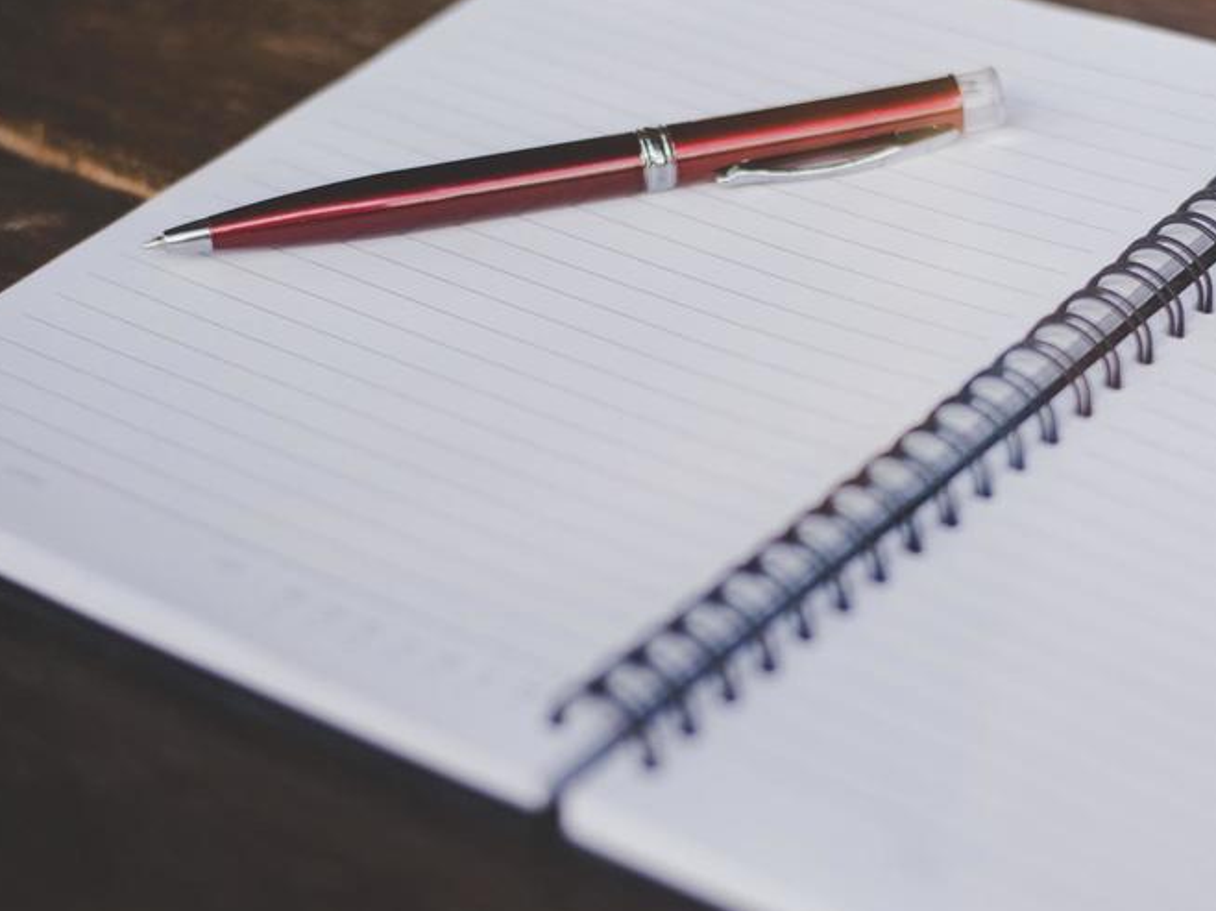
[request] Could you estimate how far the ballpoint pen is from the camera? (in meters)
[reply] 0.492
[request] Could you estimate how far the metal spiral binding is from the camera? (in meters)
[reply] 0.434
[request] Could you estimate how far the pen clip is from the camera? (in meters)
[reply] 0.501
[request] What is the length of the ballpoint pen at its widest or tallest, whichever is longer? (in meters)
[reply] 0.139
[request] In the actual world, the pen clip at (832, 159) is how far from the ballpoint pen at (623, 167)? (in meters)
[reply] 0.035
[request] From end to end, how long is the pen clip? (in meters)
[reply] 0.040
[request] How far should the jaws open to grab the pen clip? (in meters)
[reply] 0.005
